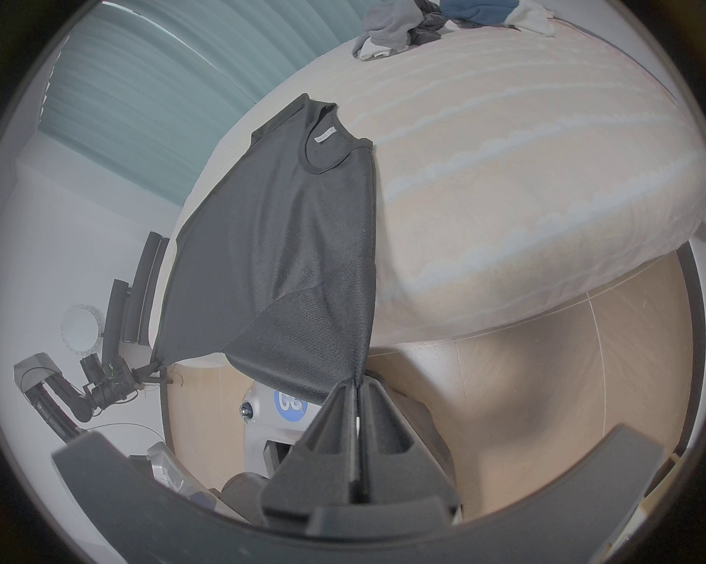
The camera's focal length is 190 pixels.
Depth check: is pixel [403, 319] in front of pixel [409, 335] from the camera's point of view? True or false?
true
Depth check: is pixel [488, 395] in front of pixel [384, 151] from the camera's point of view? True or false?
false
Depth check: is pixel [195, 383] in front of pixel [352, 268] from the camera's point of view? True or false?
false
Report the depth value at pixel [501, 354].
about 14.9 in
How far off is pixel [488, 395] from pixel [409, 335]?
about 15.2 in
